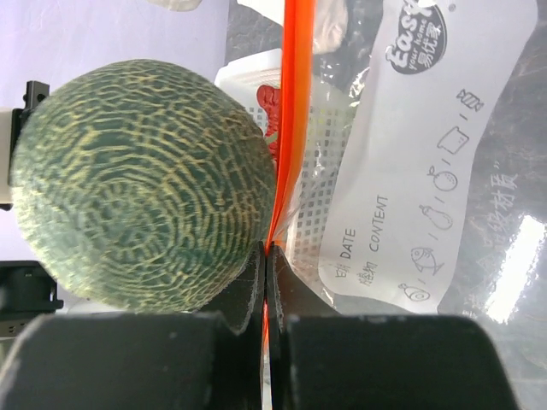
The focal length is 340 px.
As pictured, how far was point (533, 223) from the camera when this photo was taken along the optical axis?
237mm

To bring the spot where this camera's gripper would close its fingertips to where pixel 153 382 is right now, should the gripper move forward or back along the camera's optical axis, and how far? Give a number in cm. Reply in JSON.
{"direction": "back", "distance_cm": 11.9}

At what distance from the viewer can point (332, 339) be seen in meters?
0.03

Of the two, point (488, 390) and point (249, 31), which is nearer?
point (488, 390)

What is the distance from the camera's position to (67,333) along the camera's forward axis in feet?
0.11

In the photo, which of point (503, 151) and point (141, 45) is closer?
point (503, 151)

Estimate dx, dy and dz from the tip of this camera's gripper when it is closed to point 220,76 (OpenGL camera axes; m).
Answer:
(-0.074, 0.211, -0.340)

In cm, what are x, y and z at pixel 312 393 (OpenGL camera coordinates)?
(0.4, -1.7, -3.0)

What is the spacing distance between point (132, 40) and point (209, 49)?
0.17 m

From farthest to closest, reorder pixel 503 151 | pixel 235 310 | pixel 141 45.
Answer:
1. pixel 141 45
2. pixel 503 151
3. pixel 235 310

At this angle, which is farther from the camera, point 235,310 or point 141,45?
point 141,45

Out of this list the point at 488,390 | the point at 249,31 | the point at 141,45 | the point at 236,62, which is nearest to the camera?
the point at 488,390

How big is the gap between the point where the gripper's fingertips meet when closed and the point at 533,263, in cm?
21.1

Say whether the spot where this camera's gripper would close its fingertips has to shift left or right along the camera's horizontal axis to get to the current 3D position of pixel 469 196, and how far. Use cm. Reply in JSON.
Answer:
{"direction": "right", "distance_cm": 16.7}

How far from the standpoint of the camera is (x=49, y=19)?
648 mm

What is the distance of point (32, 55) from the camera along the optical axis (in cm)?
65.9

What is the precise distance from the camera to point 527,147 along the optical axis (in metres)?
0.24

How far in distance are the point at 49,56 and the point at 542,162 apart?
0.82 metres

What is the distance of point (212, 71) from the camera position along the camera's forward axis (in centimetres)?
81.2

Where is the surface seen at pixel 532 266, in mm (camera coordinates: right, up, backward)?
(188, -44, -238)

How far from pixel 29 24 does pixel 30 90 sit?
0.60 m

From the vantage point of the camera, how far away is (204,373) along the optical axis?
31 mm

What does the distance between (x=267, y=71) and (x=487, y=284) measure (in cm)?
30.2

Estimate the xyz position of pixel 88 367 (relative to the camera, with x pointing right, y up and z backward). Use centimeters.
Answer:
(-1.7, -1.5, -3.1)

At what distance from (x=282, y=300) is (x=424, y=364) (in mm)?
56

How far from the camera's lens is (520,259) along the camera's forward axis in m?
0.24

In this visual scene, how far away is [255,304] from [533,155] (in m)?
0.25
